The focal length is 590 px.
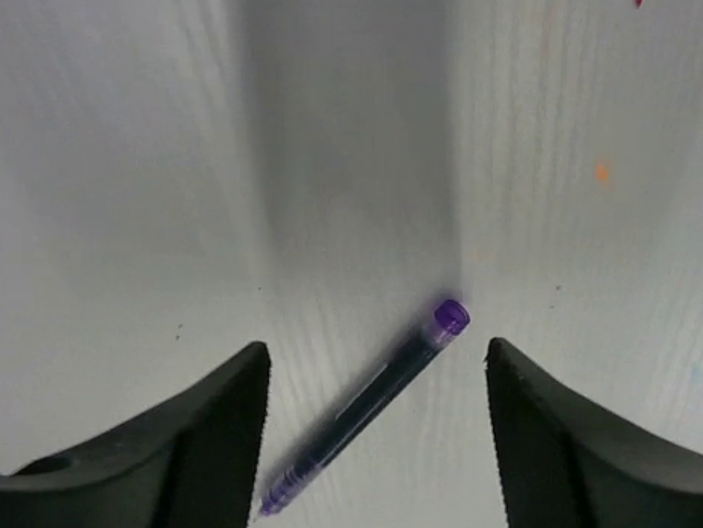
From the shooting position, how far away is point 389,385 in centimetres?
18.3

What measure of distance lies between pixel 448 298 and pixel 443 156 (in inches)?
1.75

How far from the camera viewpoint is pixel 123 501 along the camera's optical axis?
0.065 m

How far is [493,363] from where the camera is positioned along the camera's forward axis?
0.140m

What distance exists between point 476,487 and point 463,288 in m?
0.097

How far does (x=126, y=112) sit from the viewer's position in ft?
0.462

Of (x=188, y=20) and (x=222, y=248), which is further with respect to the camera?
(x=222, y=248)

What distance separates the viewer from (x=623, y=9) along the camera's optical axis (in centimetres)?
12.5

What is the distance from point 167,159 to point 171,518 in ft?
0.306

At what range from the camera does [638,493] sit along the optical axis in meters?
0.058

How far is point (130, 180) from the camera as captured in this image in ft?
0.495

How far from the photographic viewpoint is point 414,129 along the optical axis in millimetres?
142

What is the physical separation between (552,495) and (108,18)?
126 millimetres

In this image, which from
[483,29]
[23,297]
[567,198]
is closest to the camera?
[483,29]

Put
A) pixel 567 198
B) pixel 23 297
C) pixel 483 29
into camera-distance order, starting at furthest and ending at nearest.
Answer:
pixel 23 297
pixel 567 198
pixel 483 29

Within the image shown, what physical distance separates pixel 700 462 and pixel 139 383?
0.161m

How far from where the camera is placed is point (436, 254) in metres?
0.162

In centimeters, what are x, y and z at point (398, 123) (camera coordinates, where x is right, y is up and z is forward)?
(1.1, 3.3, 14.1)

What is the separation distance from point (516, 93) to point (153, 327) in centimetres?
12.0

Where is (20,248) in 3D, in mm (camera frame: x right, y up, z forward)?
(-89, 4, 163)

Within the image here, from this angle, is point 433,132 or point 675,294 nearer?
point 433,132

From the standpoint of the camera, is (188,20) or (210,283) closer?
(188,20)

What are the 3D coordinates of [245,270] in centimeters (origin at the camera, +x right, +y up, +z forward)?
(-2.9, -0.2, 16.6)
